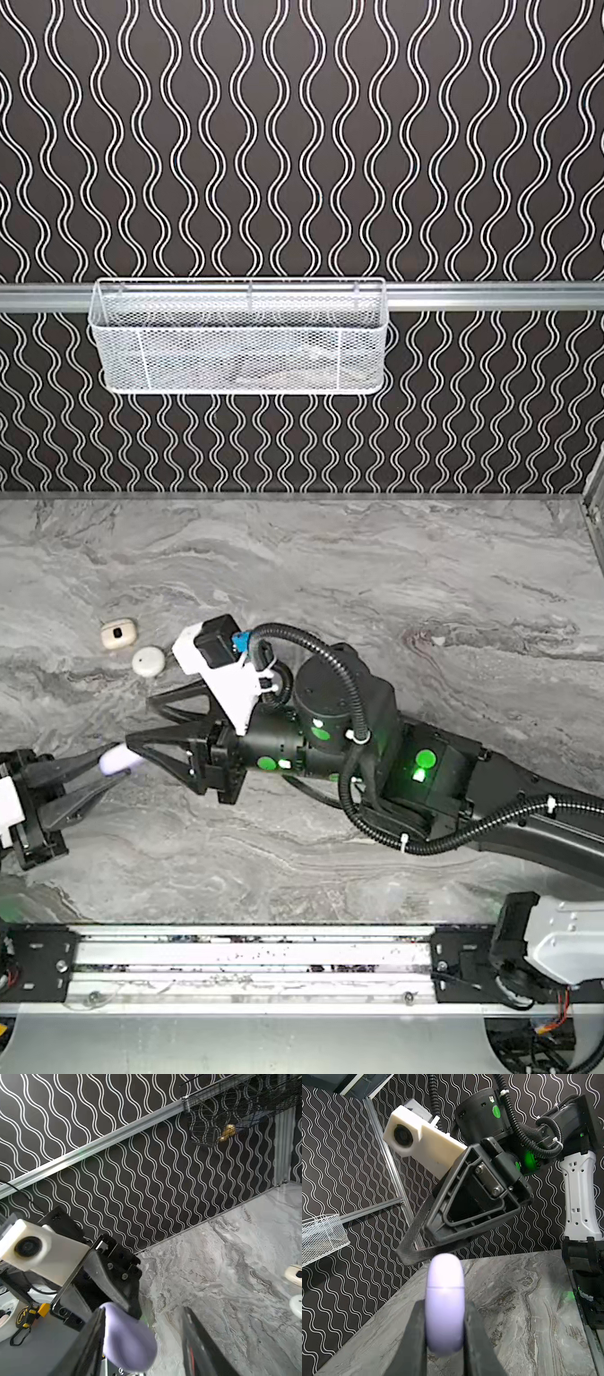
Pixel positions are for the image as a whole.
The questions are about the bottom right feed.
### For this image, determine the depth of the spot at x=381, y=1256.
About 846mm

### How far is the spot at x=497, y=1147 located from the lilac charging case seen at x=445, y=1304?
About 129mm

### Is the camera more than 260mm away from the spot at x=392, y=1346?
Yes

### Which is nearest the camera out of the spot at x=474, y=1156 and the lilac charging case seen at x=445, y=1304?
The lilac charging case seen at x=445, y=1304

### Distance between the spot at x=594, y=1325 and the spot at x=474, y=1156 please
About 449mm

### Depth to the spot at x=486, y=1347, please.
About 67mm

### Tell me the distance between the camera and the spot at x=594, y=1325.
About 381mm

